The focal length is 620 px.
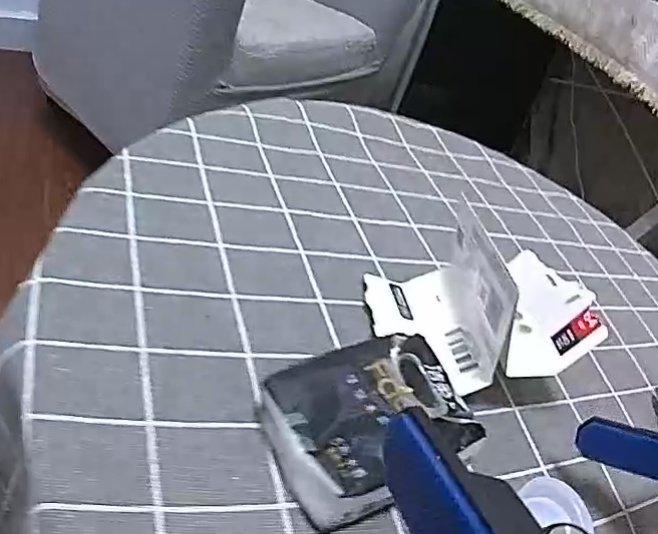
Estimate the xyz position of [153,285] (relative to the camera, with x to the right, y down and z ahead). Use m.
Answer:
(-0.071, 0.008, 0.243)

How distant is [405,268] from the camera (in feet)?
1.06

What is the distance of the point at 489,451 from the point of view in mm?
244

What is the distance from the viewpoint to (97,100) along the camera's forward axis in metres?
1.01

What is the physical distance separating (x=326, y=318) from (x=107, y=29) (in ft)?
2.87

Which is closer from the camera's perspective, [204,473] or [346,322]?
[204,473]

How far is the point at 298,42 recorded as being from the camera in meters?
1.07

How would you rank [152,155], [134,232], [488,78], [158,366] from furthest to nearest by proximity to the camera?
1. [488,78]
2. [152,155]
3. [134,232]
4. [158,366]

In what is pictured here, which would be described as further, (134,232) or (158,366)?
(134,232)

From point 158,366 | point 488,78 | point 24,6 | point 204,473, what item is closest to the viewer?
point 204,473

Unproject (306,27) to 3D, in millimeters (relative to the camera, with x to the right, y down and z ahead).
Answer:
(-27, -461, 1137)

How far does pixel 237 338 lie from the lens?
23.9 cm

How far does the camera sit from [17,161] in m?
1.09

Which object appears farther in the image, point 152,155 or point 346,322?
point 152,155

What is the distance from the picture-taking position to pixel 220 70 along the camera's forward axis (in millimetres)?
929

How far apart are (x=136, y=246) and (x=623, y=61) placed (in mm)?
1075

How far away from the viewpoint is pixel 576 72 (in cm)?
167.1

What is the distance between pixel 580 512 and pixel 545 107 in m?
1.75

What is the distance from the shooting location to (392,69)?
161.4 cm

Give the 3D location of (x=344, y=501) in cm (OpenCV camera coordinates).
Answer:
(0.8, 7.1, 17.9)

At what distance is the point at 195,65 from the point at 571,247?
665mm

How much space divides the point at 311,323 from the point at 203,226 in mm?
71

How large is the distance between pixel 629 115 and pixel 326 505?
161.9cm
